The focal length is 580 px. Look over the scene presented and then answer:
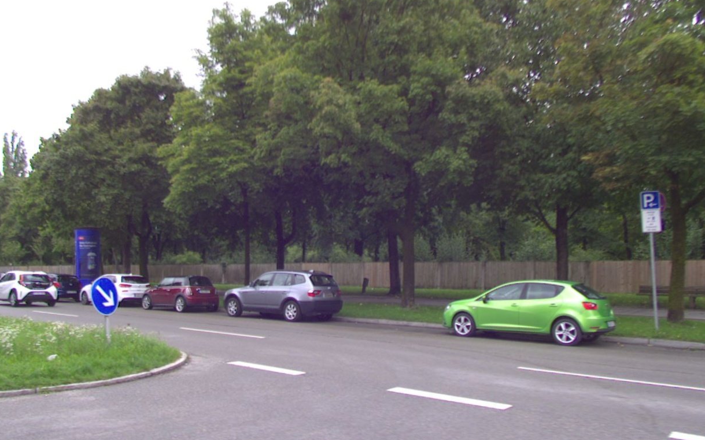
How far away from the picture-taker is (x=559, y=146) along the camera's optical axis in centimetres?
1979

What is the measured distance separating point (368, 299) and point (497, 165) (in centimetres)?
899

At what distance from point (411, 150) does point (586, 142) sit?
584 cm

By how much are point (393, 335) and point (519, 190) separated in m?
8.33

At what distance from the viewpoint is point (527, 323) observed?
13.5m

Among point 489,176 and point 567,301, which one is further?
point 489,176

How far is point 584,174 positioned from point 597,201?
4.54 metres

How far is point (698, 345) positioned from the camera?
519 inches

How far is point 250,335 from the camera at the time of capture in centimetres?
1356

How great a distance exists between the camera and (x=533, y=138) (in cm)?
2140

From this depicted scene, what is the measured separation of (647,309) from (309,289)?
1204cm

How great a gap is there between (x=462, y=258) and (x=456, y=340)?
25874mm

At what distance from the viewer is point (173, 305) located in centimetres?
2192

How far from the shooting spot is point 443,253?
131 ft

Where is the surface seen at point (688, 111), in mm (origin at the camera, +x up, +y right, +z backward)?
(2061, 6655, -12318)

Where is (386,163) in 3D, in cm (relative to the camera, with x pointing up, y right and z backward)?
(184, 110, -1984)

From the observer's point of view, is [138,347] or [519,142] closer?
[138,347]

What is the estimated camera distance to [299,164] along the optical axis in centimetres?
2420

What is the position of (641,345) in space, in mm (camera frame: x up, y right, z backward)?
(-2764, 6471, -13456)

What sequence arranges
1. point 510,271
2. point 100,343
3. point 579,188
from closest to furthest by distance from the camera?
1. point 100,343
2. point 579,188
3. point 510,271

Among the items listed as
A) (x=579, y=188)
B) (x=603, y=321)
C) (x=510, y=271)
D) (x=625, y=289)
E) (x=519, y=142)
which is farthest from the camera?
(x=510, y=271)

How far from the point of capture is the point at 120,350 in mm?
8185
